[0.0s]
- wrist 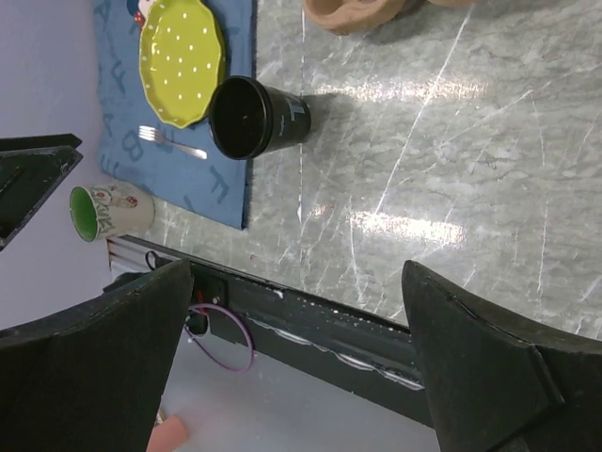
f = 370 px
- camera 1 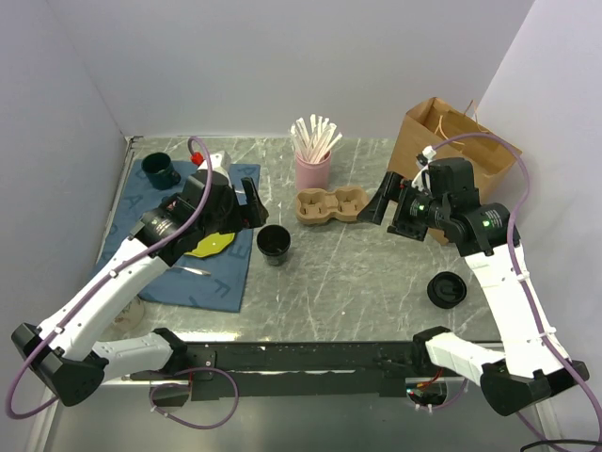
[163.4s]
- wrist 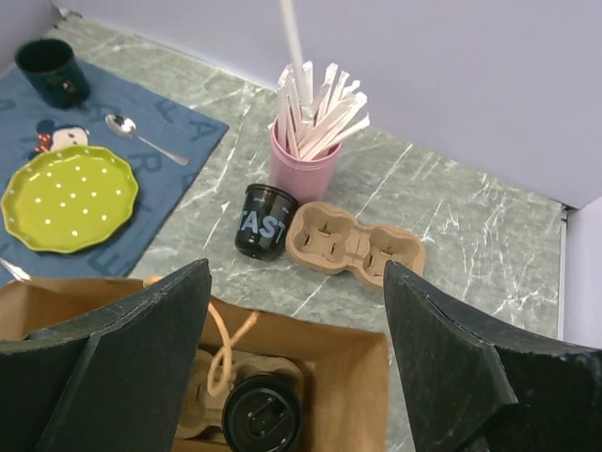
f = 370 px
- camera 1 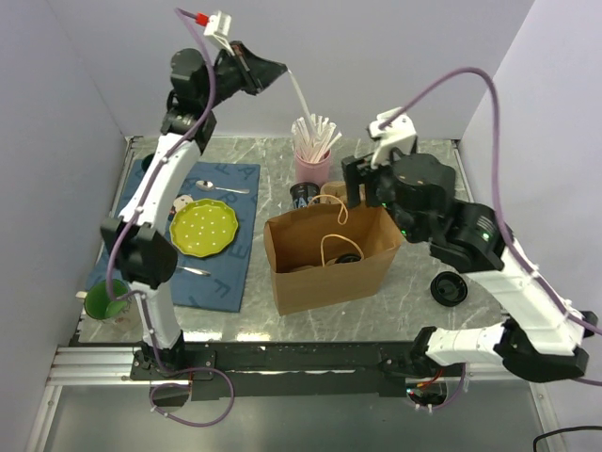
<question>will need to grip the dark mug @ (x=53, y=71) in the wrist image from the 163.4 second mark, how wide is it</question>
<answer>About 0.087 m across.</answer>
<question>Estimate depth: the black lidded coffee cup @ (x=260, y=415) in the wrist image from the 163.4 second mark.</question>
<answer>It's roughly 0.396 m from the lens.</answer>
